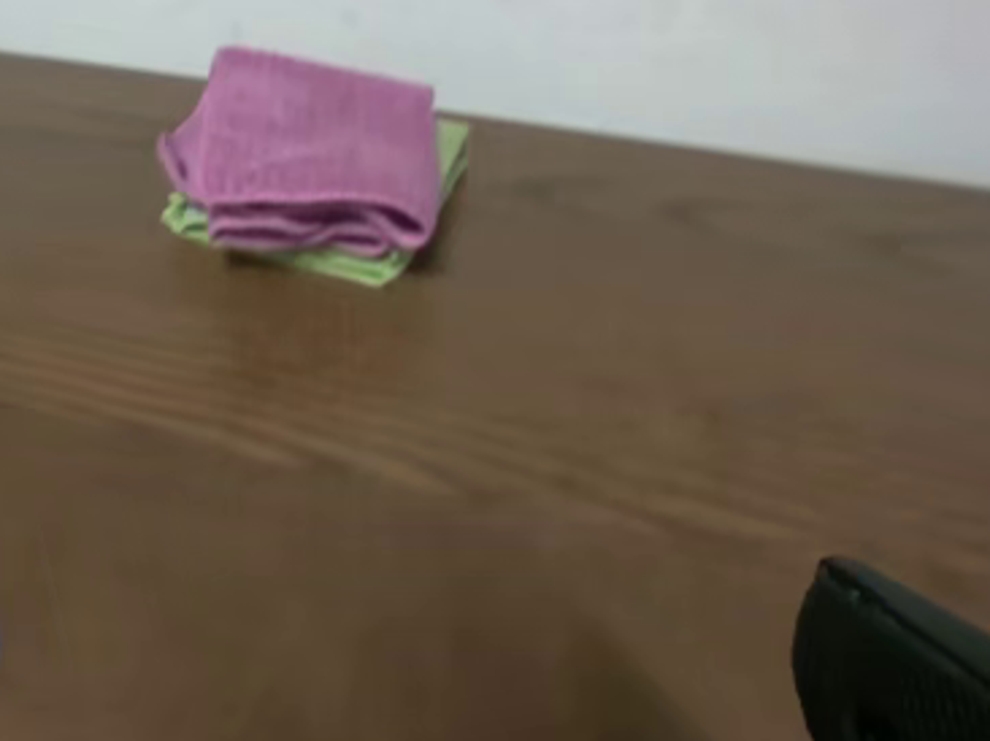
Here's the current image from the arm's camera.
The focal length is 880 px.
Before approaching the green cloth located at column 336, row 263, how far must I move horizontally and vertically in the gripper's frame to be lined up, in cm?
Left 2.6 cm, down 10.6 cm.
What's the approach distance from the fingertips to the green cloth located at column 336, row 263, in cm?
Roughly 32.4 cm.
